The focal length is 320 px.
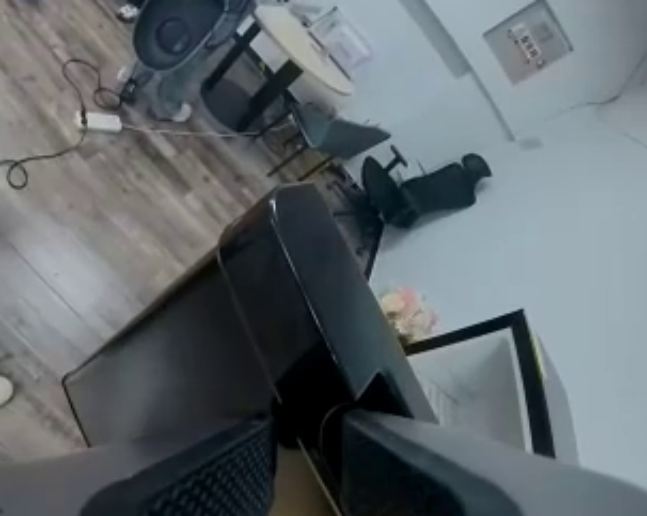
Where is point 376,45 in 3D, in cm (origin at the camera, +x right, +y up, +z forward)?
(45.8, 175.6, 238.6)

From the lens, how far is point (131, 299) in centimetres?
118.8

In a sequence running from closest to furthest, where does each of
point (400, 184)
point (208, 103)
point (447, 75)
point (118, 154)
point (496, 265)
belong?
point (118, 154) → point (496, 265) → point (208, 103) → point (447, 75) → point (400, 184)

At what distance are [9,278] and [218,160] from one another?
1323mm

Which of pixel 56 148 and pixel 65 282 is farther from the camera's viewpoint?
pixel 56 148

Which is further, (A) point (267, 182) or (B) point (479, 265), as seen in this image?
(A) point (267, 182)

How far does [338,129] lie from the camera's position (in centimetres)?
184.0

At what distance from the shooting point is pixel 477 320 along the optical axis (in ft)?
4.91

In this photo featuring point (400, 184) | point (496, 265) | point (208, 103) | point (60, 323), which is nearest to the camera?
point (60, 323)

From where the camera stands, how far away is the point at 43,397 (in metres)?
0.81

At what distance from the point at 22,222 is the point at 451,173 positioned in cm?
276.1

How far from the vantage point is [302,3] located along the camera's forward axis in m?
2.31

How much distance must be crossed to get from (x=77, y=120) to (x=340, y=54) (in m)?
1.60

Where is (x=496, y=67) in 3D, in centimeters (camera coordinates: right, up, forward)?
(137.4, 149.1, 217.3)

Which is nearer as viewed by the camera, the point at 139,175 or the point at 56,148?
the point at 56,148

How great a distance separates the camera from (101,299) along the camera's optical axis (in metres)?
1.09

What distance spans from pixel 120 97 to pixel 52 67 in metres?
0.41

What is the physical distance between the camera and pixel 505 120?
2389mm

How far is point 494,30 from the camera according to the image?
202.1 centimetres

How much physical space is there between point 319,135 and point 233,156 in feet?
1.89

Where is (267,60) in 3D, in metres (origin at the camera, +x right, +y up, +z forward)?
(-0.504, 1.849, 2.715)

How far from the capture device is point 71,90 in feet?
4.14

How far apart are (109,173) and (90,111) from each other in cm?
38.6
